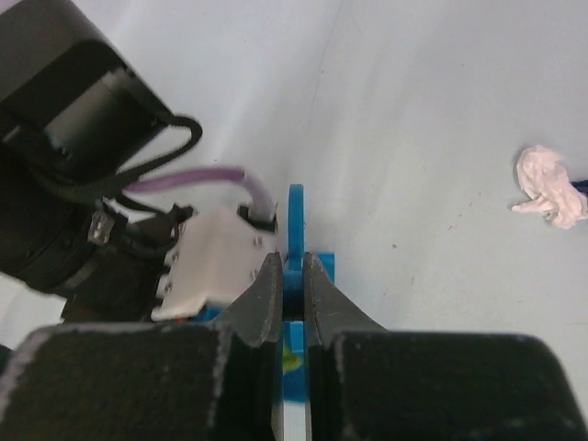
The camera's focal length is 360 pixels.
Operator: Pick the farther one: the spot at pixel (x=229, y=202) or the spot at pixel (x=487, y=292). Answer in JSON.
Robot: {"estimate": "spot at pixel (x=229, y=202)"}
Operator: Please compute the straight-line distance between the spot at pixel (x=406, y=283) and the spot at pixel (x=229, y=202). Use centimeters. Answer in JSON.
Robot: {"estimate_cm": 20.0}
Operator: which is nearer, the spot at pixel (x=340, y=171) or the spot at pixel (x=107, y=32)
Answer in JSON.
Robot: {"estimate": "spot at pixel (x=340, y=171)"}
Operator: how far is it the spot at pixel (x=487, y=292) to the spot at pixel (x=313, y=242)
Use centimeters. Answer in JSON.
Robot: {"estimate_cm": 16.7}
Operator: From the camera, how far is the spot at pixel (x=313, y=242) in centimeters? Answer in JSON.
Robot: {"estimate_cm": 36.3}
